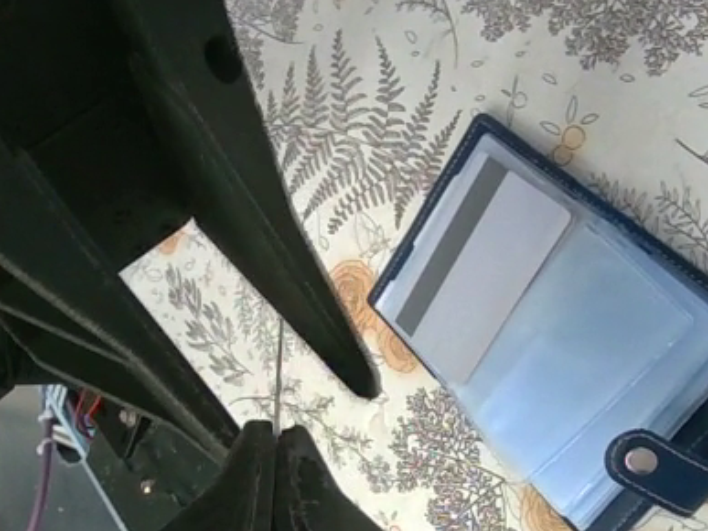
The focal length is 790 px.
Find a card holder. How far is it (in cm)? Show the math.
Location: (597, 352)
Opposite edges: (493, 449), (648, 234)
Apparent size = √((648 − 493)² + (449 − 234)²) = 265 px
Real size ≈ 10.3 cm
Distance = focal length × real size / apparent size = 790 × 10.3 / 265 = 30.7 cm
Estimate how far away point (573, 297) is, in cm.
30.3
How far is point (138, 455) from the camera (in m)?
0.541
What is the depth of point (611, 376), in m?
0.286
